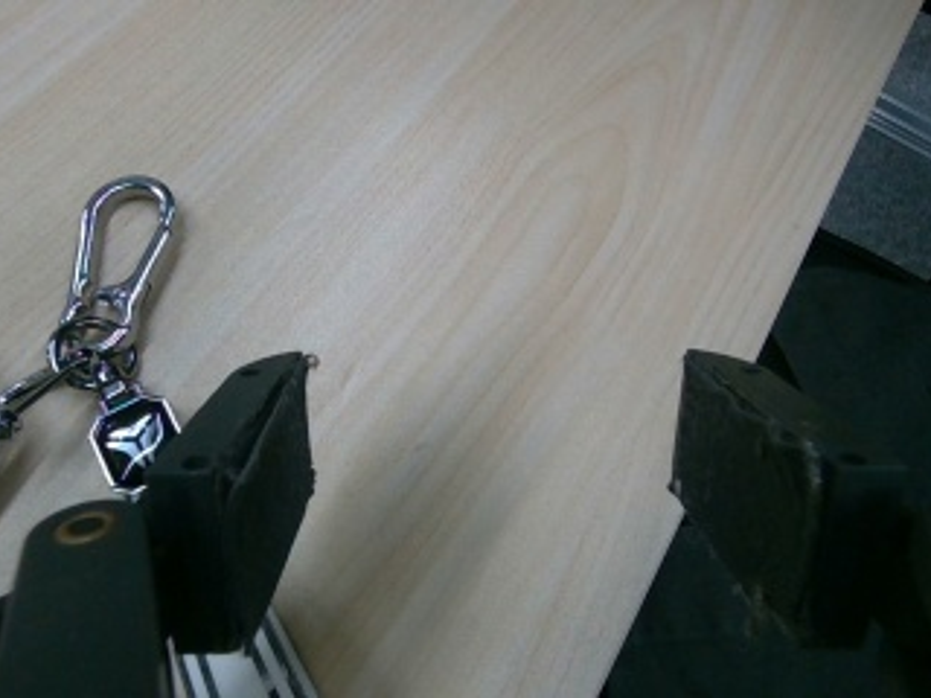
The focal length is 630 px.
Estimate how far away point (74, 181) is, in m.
0.15
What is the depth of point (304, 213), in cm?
15.6
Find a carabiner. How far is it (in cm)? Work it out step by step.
Position in the image: (109, 303)
Opposite edges: (77, 256), (151, 271)
Size in the image = sqrt((151 - 77)**2 + (271 - 256)**2) = 76 px
Actual size ~ 1.8 cm
Distance from the camera = focal length * actual size / size in the image = 630 * 1.8 / 76 = 14.9 cm
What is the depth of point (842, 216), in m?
1.10
